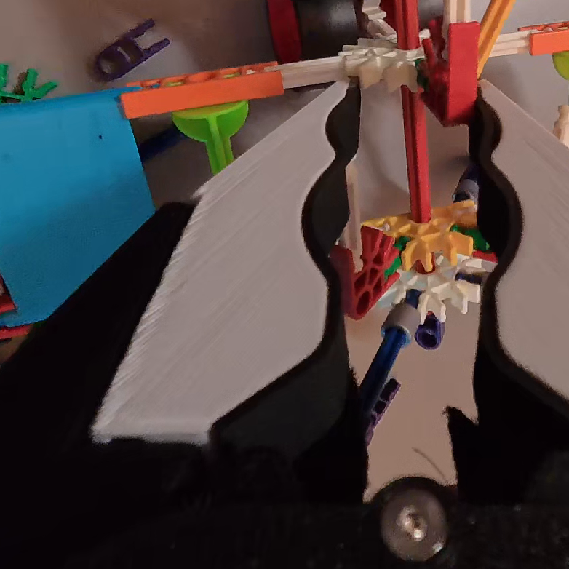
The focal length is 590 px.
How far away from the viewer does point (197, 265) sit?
0.291 ft

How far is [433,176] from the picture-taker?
0.781ft

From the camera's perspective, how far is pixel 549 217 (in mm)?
84

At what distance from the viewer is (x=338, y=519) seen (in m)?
0.058

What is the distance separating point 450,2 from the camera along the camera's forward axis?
0.332 feet
